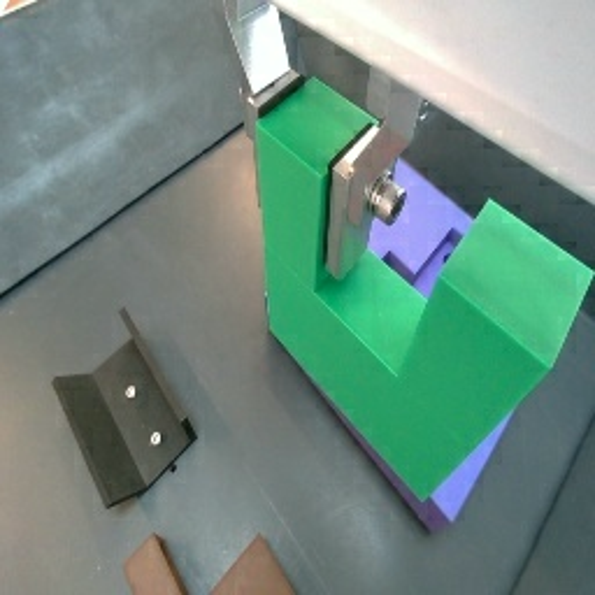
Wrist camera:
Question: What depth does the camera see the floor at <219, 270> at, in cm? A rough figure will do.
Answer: 46 cm

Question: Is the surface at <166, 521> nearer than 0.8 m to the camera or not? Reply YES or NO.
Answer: YES

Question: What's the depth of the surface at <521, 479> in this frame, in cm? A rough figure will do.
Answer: 35 cm

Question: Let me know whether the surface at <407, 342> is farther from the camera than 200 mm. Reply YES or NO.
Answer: NO

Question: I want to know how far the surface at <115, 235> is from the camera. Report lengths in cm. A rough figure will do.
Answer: 48 cm

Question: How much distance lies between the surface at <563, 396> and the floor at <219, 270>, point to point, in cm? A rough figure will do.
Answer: 41 cm

